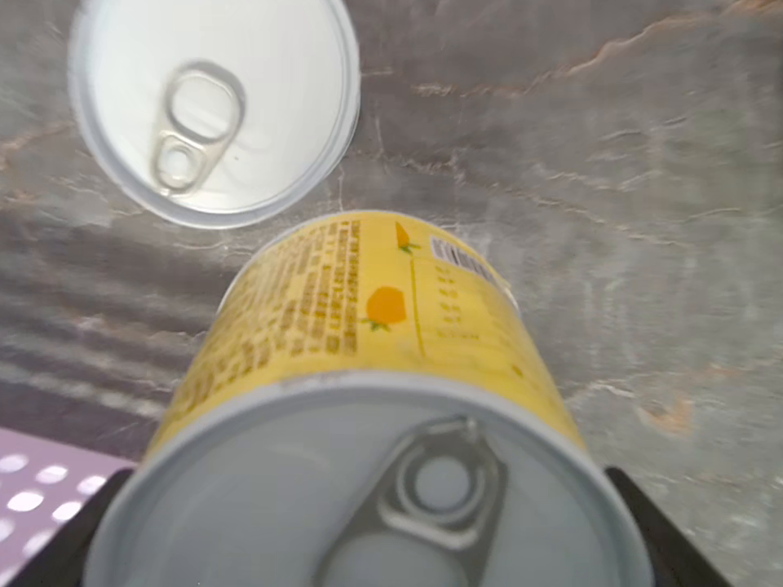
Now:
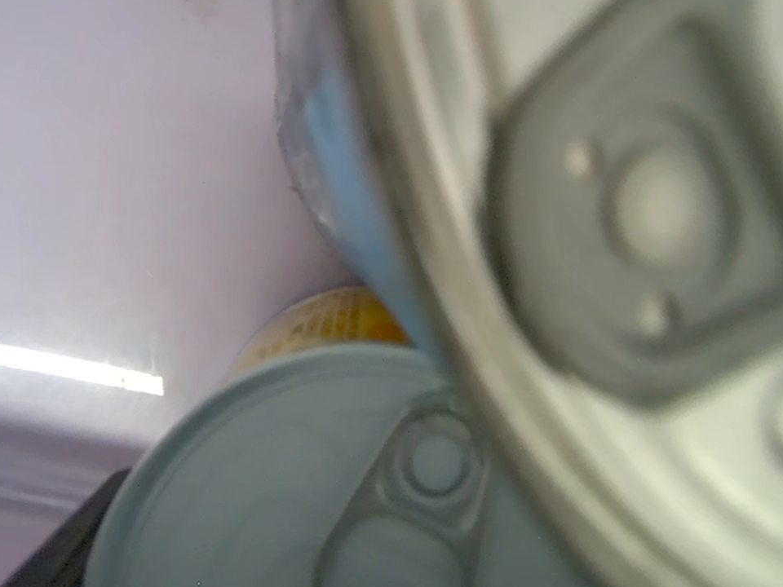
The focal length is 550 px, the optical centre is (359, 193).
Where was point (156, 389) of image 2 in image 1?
out of view
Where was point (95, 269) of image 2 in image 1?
out of view
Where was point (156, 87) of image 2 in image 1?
out of view
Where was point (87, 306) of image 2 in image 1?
out of view
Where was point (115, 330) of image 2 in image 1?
out of view
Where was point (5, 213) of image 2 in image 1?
out of view
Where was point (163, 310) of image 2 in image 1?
out of view
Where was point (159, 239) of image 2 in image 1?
out of view
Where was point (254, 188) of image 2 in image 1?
out of view
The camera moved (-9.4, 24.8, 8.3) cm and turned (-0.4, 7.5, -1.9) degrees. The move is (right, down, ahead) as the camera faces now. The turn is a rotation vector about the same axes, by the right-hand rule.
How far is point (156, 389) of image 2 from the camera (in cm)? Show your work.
In image 1: out of view, so can't triangulate
Estimated depth ≈ 13.4 cm
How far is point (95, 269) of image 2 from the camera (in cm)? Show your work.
In image 1: out of view, so can't triangulate
Estimated depth ≈ 12.9 cm
